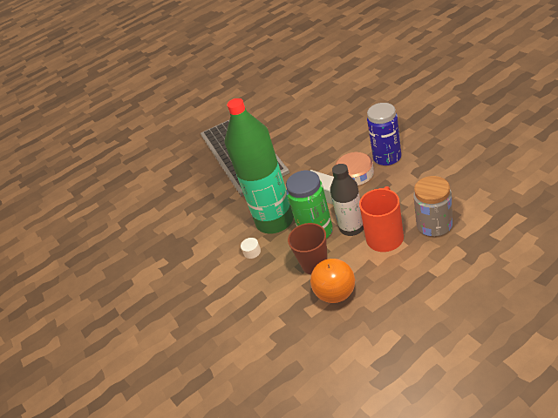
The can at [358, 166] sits 1.28 meters from the camera.
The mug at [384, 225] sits 1.08 meters from the camera.
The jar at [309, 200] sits 1.10 meters from the camera.
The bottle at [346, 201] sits 1.11 meters from the camera.
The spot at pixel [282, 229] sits 1.24 meters from the camera.
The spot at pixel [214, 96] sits 1.70 meters from the camera.
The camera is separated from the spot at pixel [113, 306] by 1.20 meters.
